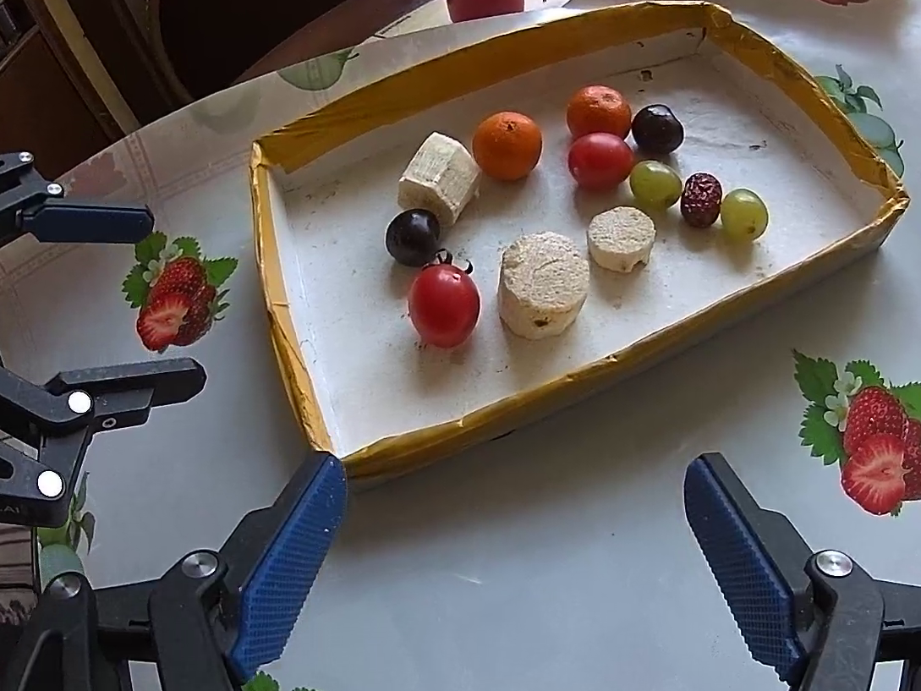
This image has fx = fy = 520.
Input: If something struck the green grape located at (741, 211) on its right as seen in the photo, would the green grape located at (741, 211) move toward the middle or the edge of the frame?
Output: the middle
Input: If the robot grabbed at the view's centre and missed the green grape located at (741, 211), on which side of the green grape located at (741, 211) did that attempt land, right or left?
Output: left
